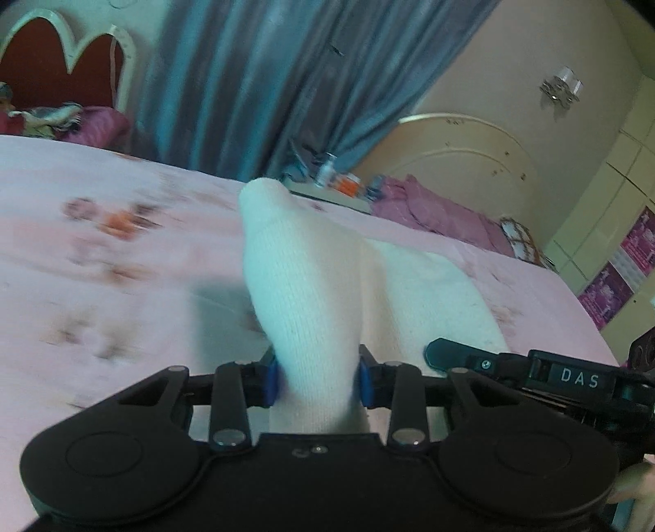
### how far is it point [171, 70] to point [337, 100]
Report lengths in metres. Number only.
0.814

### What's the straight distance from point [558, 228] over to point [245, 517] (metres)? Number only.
3.075

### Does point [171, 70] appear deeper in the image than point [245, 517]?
yes

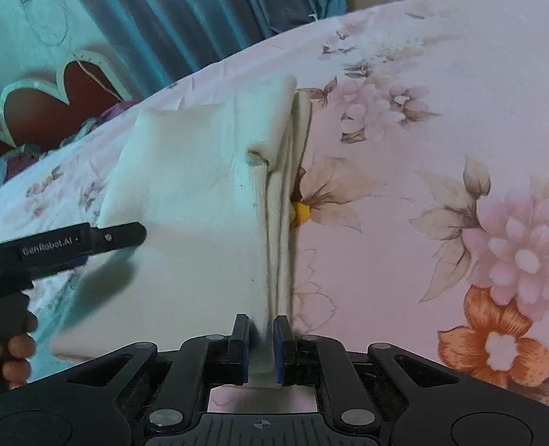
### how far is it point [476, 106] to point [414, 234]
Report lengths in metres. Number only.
0.145

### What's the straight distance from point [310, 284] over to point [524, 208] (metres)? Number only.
0.141

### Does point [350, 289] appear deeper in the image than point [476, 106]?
no

